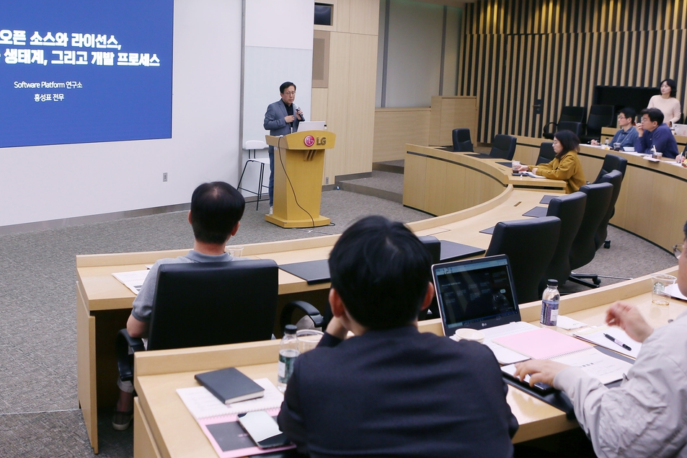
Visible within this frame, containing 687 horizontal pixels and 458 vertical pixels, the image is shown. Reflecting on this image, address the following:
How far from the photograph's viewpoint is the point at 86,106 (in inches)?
316

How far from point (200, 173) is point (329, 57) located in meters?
2.83

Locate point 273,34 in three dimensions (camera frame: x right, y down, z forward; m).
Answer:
(-0.93, -2.59, 9.89)

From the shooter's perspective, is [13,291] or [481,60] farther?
[481,60]

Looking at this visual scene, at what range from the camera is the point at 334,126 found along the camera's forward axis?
11.3m

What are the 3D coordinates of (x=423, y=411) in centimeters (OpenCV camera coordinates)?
(15, 35, 139)

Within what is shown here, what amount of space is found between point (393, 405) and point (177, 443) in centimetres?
67

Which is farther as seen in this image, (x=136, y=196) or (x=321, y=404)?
(x=136, y=196)

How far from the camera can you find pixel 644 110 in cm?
885

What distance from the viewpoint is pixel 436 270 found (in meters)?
2.58

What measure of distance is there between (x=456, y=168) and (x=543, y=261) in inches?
202

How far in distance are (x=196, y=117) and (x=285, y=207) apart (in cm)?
185

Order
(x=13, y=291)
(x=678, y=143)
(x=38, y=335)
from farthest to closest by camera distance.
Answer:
1. (x=678, y=143)
2. (x=13, y=291)
3. (x=38, y=335)

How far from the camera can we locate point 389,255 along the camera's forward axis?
150cm

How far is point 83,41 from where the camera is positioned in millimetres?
7881

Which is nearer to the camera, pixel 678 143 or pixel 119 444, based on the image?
pixel 119 444

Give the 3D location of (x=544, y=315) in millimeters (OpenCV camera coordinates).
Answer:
(775, 334, 2843)

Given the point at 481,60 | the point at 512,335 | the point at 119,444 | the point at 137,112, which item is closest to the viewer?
the point at 512,335

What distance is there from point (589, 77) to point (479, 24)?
2785 mm

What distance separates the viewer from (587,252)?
18.6 ft

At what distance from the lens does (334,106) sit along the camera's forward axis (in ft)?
36.6

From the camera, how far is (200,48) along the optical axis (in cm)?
909

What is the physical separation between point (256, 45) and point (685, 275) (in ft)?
27.4
